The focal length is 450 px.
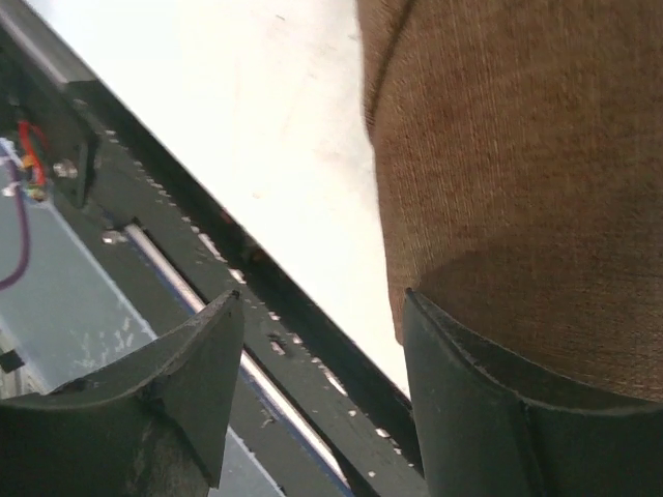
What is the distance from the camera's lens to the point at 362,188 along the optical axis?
0.589 feet

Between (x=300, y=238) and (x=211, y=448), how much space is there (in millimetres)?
116

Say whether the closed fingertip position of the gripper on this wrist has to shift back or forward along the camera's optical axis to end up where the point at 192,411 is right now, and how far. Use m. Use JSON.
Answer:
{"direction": "back", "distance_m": 0.058}

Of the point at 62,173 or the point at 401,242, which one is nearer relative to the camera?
the point at 401,242

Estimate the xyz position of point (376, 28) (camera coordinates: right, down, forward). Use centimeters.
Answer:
(1.5, -7.2, 14.5)

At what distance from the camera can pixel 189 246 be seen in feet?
0.87

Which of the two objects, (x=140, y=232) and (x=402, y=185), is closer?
(x=402, y=185)

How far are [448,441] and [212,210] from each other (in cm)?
19.1

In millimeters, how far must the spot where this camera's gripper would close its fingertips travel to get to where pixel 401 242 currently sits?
38

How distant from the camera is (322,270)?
0.685 feet

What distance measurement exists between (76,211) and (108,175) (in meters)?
0.07

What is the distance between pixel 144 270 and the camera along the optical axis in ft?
1.00

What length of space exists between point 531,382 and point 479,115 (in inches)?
3.42

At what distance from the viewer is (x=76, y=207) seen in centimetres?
33.0

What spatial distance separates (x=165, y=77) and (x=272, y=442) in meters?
0.22

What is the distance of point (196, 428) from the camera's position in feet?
0.31

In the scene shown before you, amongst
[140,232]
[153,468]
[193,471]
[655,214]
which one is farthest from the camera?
[140,232]

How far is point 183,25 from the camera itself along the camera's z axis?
0.21 m

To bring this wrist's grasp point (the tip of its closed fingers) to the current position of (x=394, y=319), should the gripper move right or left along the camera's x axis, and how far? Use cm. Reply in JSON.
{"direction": "right", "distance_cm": 2.8}

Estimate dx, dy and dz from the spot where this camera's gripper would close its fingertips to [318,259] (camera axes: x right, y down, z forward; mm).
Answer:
(-3, -12, 59)

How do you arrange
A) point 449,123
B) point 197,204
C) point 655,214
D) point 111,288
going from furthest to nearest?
point 111,288, point 197,204, point 449,123, point 655,214

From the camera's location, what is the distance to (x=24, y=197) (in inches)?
15.56

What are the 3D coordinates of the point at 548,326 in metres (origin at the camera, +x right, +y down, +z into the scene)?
(0.067, 0.024, 0.139)

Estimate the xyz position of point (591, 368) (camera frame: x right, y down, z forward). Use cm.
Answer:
(7.8, 3.6, 13.4)

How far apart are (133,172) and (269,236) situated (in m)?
0.11

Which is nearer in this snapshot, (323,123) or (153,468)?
(153,468)

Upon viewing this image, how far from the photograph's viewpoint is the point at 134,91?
247 millimetres
